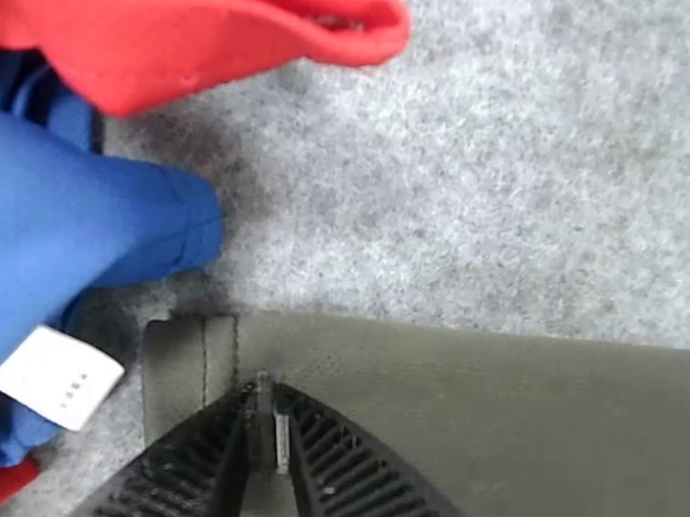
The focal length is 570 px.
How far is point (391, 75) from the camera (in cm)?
12.2
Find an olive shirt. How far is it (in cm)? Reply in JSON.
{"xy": [470, 426], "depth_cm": 12.3}
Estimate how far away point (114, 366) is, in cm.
9.0
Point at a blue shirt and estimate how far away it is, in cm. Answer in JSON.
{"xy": [21, 239], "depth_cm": 8.1}
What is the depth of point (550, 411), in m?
0.12
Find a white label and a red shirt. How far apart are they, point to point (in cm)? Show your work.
White label: pixel (55, 379), depth ≈ 8.9 cm
Red shirt: pixel (196, 43), depth ≈ 7.5 cm
Difference across the image ≈ 5.2 cm
Depth difference = 8.9 − 7.5 = 1.4 cm
Distance = √(difference across the image² + depth difference²) = √(5.2² + 1.4²) = 5.4 cm
